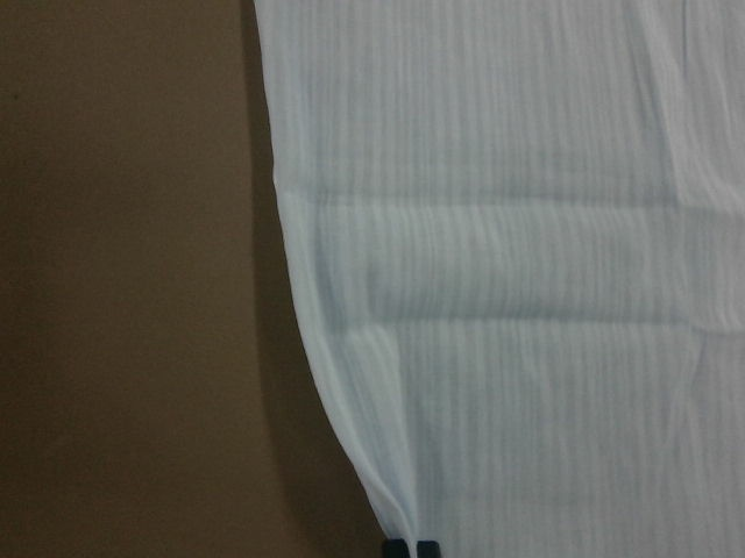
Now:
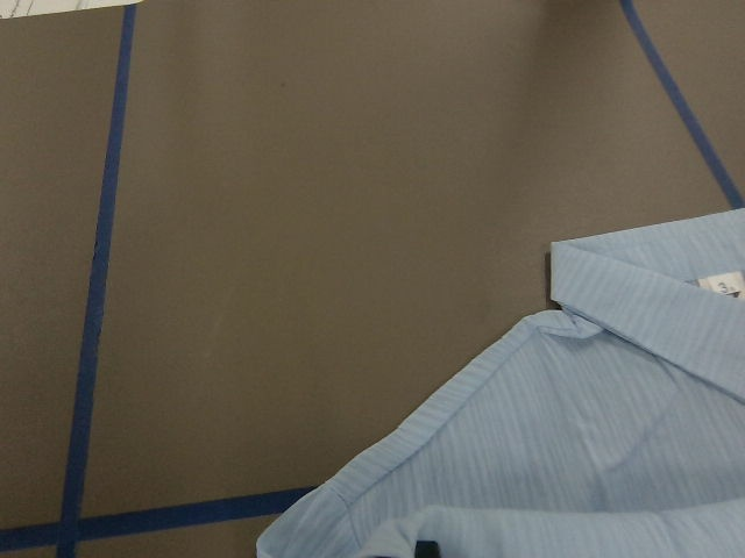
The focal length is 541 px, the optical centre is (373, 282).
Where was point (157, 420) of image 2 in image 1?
out of view
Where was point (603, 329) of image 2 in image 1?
out of view
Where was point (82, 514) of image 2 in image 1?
out of view
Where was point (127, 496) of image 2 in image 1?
out of view
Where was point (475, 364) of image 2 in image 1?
out of view
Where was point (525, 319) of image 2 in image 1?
out of view
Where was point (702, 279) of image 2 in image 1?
out of view
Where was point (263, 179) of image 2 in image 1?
out of view
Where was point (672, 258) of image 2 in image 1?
out of view
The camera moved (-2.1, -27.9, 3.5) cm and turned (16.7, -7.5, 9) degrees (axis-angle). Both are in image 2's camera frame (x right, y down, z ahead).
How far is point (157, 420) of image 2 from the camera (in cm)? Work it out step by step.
In image 1: out of view, so can't triangulate
Depth by eye: about 28.4 cm
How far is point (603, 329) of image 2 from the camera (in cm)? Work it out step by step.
In image 1: out of view, so can't triangulate
Depth by eye: about 30.0 cm
